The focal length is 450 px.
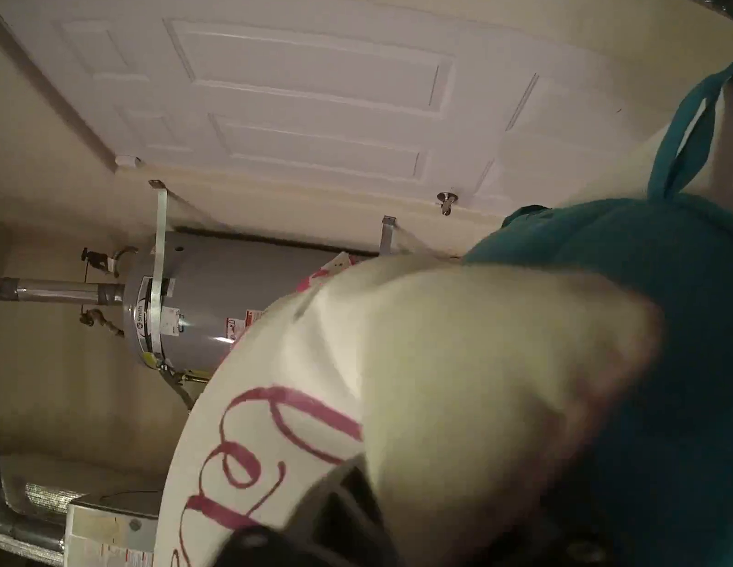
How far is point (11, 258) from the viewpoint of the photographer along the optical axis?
7.893 ft

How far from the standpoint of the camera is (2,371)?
228.1 centimetres

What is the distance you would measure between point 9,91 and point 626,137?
1.67 metres

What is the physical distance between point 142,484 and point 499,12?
7.454ft

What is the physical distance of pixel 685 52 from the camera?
0.73 metres

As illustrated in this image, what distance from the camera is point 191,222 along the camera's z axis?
2031mm

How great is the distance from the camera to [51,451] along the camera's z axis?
87.02 inches

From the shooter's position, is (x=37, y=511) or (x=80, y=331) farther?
(x=80, y=331)

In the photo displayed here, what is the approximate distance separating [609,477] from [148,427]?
256.4cm

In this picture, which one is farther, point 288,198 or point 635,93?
point 288,198

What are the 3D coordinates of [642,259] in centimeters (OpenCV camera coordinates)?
(9.5, -1.0, 14.4)

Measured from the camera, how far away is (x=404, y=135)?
1.24 metres

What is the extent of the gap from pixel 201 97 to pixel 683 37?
1.12 m

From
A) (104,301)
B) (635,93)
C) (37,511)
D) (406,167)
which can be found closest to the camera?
(635,93)

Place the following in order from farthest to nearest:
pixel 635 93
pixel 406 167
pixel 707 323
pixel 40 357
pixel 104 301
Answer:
pixel 40 357 → pixel 104 301 → pixel 406 167 → pixel 635 93 → pixel 707 323

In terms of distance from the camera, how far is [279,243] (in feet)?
6.88

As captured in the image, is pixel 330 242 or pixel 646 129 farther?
pixel 330 242

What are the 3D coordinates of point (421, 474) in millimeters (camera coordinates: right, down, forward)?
(10, 37, 83)

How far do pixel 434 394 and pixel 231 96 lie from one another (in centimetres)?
126.9

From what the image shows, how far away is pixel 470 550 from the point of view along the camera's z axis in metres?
0.07

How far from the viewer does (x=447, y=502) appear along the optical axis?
7.8cm

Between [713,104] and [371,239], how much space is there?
176.5 centimetres

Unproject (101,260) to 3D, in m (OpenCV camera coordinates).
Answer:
(-1.300, -0.128, 2.200)
